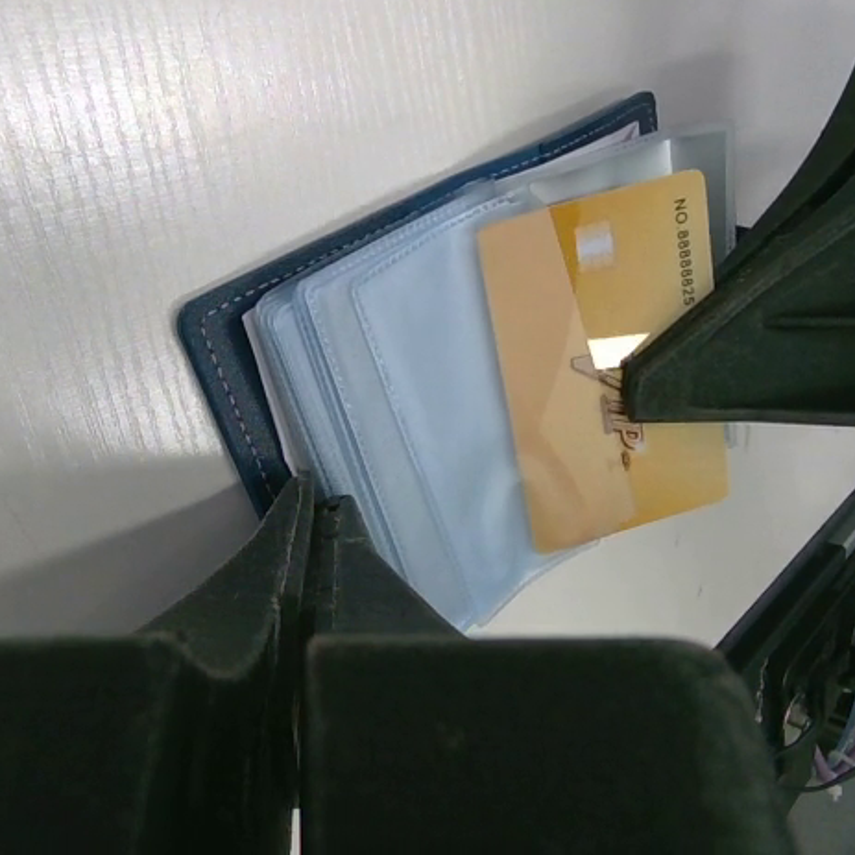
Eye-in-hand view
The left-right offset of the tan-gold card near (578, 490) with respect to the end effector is 6.3 cm to the right.
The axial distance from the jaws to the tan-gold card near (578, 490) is 2.4 cm.
